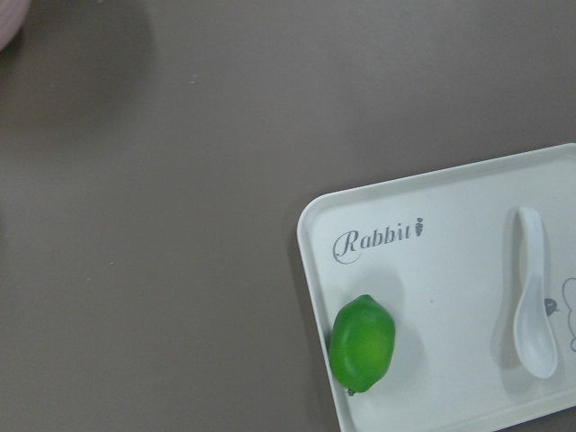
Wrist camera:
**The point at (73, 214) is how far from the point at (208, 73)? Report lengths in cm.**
17.6 cm

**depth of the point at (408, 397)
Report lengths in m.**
0.347 m

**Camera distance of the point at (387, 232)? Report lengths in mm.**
375 mm

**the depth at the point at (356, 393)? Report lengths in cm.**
34.4 cm

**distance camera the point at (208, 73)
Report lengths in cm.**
39.5 cm

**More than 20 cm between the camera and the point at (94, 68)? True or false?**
true

